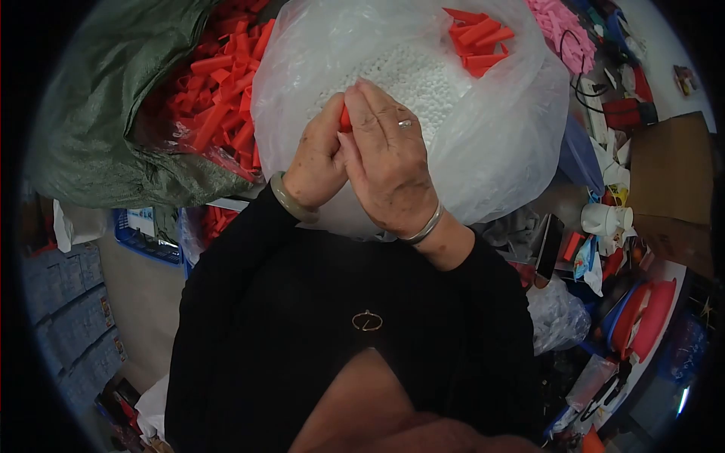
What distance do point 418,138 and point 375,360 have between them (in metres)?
0.196

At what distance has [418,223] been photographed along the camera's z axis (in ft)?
0.708

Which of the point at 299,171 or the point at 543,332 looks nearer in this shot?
the point at 299,171

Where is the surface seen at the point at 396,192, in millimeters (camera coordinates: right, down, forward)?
(18, -28, 189)

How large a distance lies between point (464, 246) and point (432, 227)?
49mm

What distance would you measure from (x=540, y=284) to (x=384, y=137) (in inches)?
26.51

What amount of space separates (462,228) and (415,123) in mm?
125

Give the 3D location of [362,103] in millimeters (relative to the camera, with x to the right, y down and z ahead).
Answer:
(-10, -102, 172)

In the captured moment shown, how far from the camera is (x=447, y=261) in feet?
0.794

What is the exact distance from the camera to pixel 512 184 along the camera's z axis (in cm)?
29.2

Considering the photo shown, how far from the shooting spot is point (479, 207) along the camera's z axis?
0.316m

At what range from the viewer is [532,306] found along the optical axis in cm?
65.3

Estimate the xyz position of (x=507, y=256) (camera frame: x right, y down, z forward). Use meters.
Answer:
(0.296, 0.068, 0.451)

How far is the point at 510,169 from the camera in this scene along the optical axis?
0.290 metres

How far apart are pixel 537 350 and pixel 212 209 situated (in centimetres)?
140.8

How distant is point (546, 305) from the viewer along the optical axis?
66.0 cm

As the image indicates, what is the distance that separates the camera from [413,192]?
0.196 metres

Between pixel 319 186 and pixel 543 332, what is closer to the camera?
pixel 319 186

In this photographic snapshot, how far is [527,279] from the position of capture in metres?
0.614

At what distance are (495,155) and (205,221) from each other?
98.7 cm
